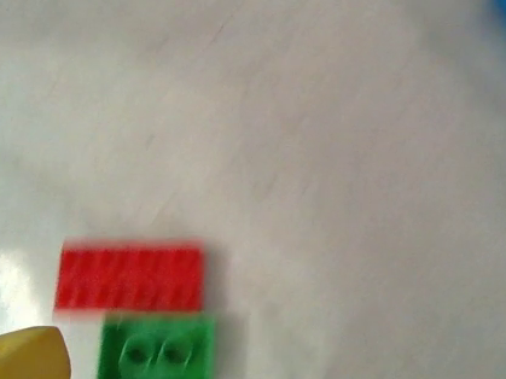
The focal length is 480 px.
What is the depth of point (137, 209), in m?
0.242
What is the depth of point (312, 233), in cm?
24.5
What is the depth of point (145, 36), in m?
0.274
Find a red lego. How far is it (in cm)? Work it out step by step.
Pixel: (103, 274)
Edges: (59, 276), (202, 276)
Span in pixels = 202 - 59 = 143 px
Actual span ≈ 6.3 cm
Depth = focal length × actual span / span in pixels = 480 × 6.3 / 143 = 21.1 cm
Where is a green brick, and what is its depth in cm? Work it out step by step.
Pixel: (149, 353)
Edges: (100, 353), (213, 353)
Span in pixels = 213 - 100 = 113 px
Actual span ≈ 4.8 cm
Depth = focal length × actual span / span in pixels = 480 × 4.8 / 113 = 20.4 cm
